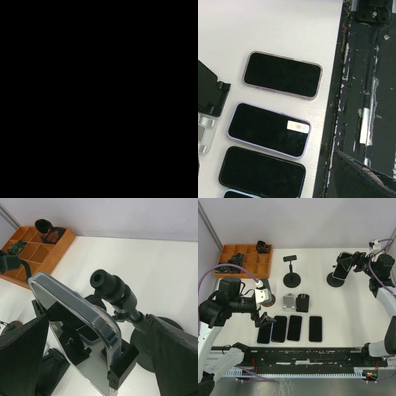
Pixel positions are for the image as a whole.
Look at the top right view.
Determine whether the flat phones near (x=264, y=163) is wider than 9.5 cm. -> No
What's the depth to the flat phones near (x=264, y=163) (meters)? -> 0.419 m
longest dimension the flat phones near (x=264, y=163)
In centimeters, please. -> 14.9 cm
